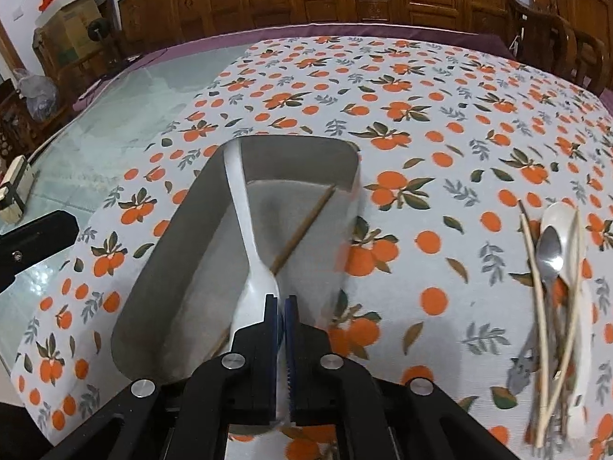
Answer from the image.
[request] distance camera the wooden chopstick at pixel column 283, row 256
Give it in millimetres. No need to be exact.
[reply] 221 mm
